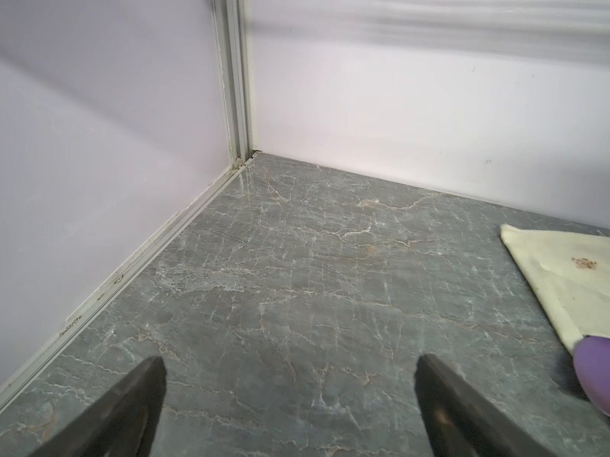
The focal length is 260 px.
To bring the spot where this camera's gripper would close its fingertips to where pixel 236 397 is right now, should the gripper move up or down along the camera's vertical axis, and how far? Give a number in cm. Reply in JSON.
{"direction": "down", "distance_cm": 6.8}

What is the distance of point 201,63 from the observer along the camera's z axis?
0.379m

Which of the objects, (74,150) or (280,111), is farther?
(280,111)

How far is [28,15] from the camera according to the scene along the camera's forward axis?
187 mm

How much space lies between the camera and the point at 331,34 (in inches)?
14.73

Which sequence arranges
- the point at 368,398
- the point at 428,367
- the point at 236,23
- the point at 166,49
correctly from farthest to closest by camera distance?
the point at 236,23 → the point at 166,49 → the point at 368,398 → the point at 428,367

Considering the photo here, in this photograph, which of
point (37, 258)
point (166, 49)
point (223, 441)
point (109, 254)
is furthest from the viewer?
point (166, 49)

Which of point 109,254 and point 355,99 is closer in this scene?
point 109,254

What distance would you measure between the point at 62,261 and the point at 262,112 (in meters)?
0.365

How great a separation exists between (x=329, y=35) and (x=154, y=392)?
0.438m

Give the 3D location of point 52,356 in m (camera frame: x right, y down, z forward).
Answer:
(-0.207, 0.098, 0.195)

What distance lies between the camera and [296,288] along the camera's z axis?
260mm

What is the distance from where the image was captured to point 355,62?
0.385m

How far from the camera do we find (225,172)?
459mm

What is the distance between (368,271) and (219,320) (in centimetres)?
15.8

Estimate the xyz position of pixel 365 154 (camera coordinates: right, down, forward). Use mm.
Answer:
(102, -119, 452)

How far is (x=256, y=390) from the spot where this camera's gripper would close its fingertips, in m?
0.120

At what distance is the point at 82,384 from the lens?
183mm

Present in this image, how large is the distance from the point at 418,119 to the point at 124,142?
40.5 centimetres

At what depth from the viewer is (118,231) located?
29.6cm

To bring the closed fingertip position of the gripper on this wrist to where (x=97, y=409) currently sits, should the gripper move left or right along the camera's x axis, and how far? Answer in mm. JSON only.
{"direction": "left", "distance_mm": 49}

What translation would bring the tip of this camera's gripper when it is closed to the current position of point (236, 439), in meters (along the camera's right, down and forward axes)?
(-0.038, 0.083, 0.075)

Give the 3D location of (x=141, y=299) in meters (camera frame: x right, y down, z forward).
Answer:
(-0.159, 0.064, 0.238)

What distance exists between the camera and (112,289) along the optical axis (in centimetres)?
24.5

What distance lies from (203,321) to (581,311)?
343 mm

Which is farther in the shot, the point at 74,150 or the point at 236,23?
the point at 236,23

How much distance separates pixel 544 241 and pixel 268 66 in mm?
443
